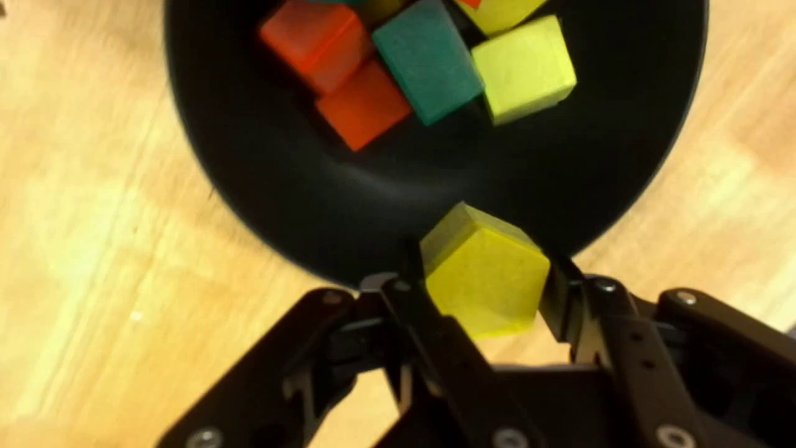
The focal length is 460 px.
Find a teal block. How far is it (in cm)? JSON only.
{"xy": [430, 63], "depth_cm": 17.4}
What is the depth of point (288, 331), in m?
0.10
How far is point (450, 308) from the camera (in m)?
0.15
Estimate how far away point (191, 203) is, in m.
0.23
